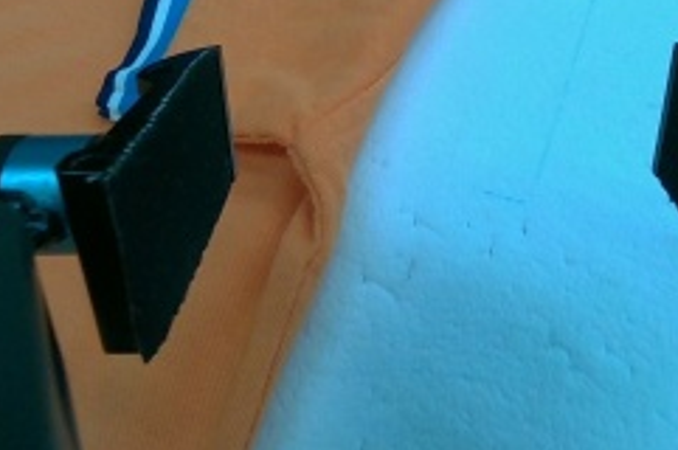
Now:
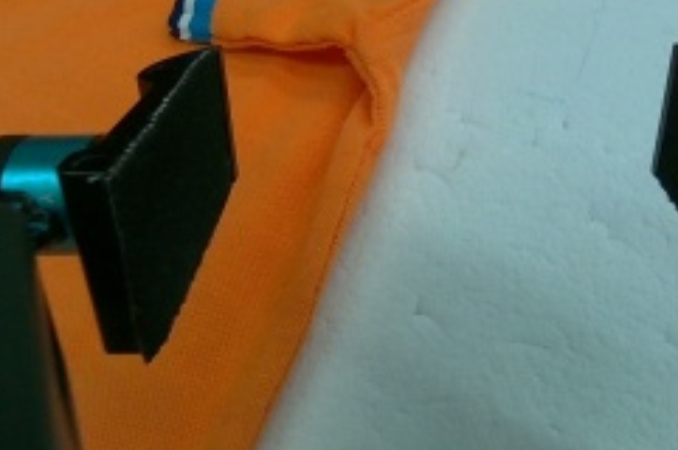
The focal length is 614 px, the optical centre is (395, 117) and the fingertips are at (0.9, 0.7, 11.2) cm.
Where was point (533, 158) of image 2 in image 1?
[489, 270]
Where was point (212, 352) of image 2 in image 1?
out of view
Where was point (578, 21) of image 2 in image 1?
[538, 106]
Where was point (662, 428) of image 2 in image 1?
out of view
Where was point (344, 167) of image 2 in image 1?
[281, 295]
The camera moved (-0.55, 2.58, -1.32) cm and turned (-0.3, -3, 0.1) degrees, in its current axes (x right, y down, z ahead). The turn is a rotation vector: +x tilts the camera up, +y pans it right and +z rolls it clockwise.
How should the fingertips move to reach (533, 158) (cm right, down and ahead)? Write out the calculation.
Same point in image 1: (489, 270)
Lens distortion: small
Corrected for the turn = (489, 270) rotated by (0.3, 3, -0.1) degrees = (522, 268)
Disparity in y = 268 - 158 = 110 px
Pixels from centre = 268 - 117 = 151 px
Depth = (focal length × move down - pixels from centre × move ahead) / disparity = (614 × 2.58 - 151 × (-1.32)) / 110 = (1584.12 - (-199.32)) / 110 = 1783.44 / 110 = 16.2 cm
Right of the camera = (x - centre x) × depth / focal length = (533 - 395) × 16.2 / 614 = 3.6 cm
Down from the camera = (y - centre y) × depth / focal length = (158 - 117) × 16.2 / 614 = 1.1 cm
From the fingertips = (right, down, depth) - fingertips = (3.6, 1.1, 16.2) - (0.9, 0.7, 11.2) = (2.7, 0.4, 5.0) cm
Between the fingers? no
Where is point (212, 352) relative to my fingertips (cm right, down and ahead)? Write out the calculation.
Same point in image 1: out of view, so can't triangulate
Estimated depth ≈ 13.8 cm
Right of the camera = (x - centre x) × depth / focal length = (212 - 395) × 13.8 / 614 = -4.1 cm
Down from the camera = (y - centre y) × depth / focal length = (352 - 117) × 13.8 / 614 = 5.3 cm
From the fingertips = (right, down, depth) - fingertips = (-4.1, 5.3, 13.8) - (0.9, 0.7, 11.2) = (-5.0, 4.6, 2.6) cm
Between the fingers? no
